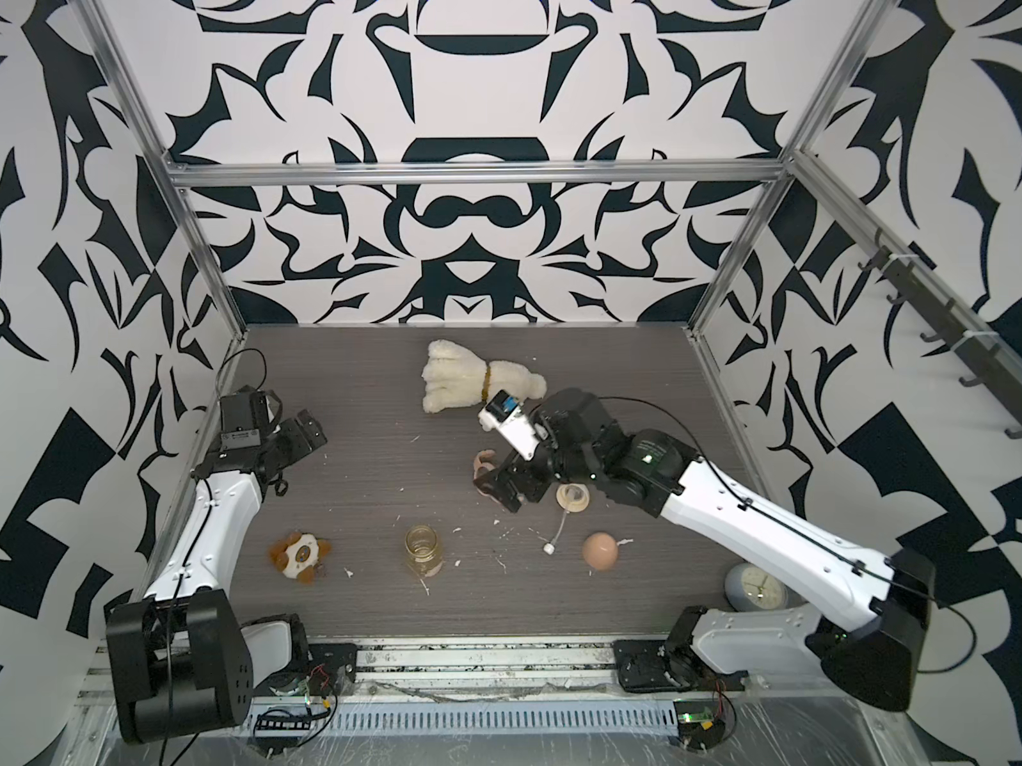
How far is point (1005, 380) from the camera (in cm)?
55.9
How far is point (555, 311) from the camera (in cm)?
124.5
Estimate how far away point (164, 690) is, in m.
0.413
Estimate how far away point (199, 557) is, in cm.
46.4
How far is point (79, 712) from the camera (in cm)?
72.0
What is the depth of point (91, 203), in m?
0.766
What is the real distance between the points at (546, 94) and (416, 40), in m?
0.239
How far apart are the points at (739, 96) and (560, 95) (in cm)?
31.6
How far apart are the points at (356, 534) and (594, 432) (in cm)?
53.5
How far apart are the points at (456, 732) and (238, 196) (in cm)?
103.5
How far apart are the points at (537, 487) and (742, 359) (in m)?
0.757
